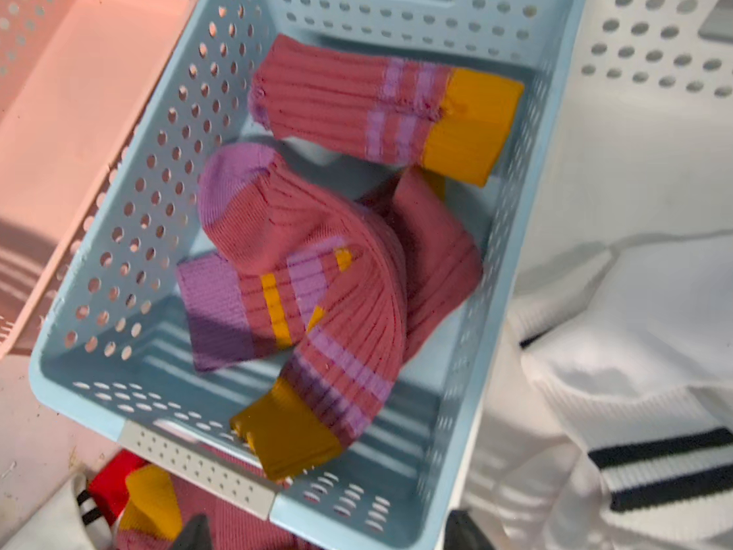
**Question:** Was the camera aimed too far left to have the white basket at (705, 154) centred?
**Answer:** Yes.

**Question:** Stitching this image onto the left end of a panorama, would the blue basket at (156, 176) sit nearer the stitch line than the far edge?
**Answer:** No.

